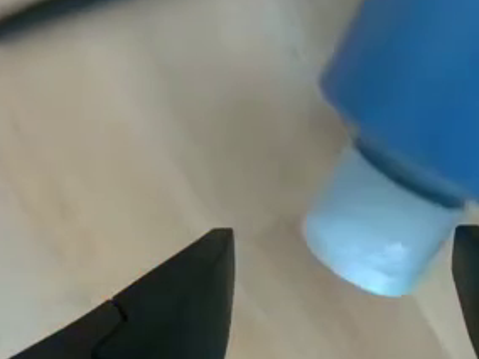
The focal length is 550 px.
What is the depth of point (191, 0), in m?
0.136
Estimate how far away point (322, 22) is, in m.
0.131
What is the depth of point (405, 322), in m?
0.145
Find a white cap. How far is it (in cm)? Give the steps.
Location: (376, 228)
Edges: (319, 196), (431, 260)
Span in pixels = sqrt((431 - 319)**2 + (260 - 196)**2) = 129 px
Actual span ~ 2.6 cm
Distance from the camera = focal length * actual span / span in pixels = 550 * 2.6 / 129 = 11.1 cm
